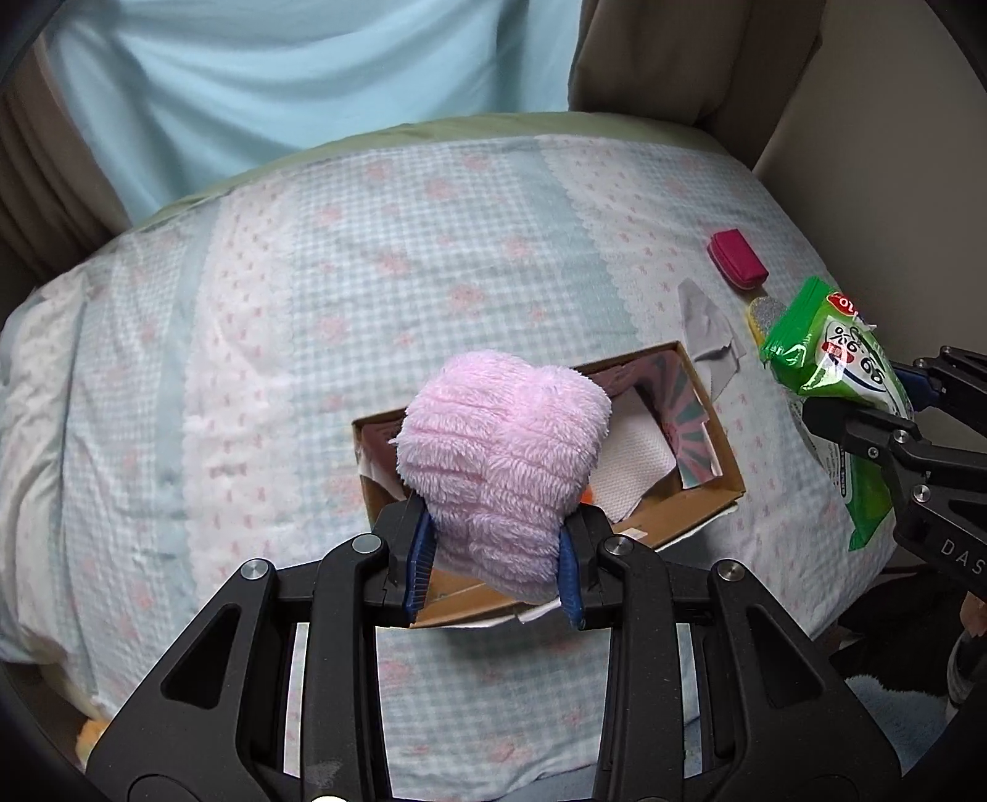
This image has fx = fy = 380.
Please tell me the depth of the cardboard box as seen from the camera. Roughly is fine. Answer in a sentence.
It's about 32 centimeters away.
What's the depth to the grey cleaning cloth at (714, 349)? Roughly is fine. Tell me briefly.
45 centimeters, roughly.
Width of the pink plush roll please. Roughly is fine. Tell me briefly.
Something like 5 centimeters.
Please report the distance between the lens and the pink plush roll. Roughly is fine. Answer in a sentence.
It's about 9 centimeters away.
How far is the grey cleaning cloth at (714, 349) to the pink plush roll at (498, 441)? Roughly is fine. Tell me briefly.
Roughly 47 centimeters in a straight line.
